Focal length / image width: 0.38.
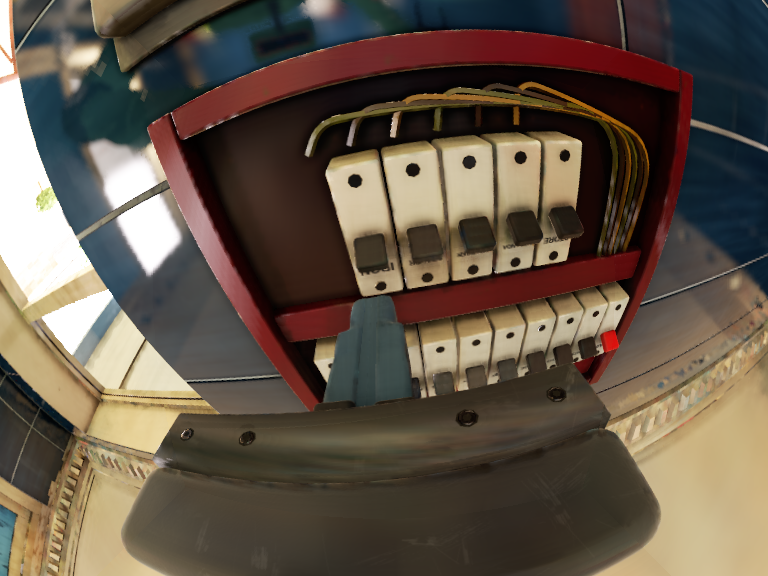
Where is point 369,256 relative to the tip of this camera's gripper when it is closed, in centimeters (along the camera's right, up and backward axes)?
(-0.3, 2.8, 1.2)

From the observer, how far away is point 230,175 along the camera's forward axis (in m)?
0.143

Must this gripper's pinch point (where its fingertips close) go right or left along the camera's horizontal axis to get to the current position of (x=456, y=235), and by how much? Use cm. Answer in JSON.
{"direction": "right", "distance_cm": 4.2}

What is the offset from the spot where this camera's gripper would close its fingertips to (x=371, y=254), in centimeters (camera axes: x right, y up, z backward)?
(-0.2, 2.9, 1.2)

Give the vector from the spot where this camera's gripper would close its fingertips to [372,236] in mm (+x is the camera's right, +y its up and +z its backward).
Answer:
(-1, 39, 8)

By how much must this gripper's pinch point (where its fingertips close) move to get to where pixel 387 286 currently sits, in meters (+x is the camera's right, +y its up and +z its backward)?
(0.006, 0.014, -0.016)

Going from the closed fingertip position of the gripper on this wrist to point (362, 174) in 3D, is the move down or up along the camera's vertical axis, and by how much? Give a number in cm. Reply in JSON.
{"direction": "up", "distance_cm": 6.5}

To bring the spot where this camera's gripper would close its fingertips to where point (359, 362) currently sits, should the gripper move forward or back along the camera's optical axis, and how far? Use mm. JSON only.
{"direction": "back", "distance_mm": 51}

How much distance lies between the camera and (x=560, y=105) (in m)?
0.116

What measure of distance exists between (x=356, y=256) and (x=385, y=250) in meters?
0.014

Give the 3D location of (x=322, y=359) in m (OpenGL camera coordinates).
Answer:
(-0.045, -0.053, -0.210)

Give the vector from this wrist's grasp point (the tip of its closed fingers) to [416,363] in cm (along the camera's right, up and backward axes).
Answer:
(2.9, -4.4, -6.4)

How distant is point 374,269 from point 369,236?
0.056ft

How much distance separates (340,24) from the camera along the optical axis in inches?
3.98

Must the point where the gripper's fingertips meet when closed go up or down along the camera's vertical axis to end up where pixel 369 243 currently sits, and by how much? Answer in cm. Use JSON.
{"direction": "up", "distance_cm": 3.5}

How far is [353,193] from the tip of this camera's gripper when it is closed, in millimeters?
62

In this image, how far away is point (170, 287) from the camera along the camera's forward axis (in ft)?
0.634

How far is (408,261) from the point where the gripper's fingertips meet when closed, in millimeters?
33

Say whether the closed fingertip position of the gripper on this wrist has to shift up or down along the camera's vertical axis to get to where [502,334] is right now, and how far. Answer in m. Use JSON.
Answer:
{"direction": "down", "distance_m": 0.021}
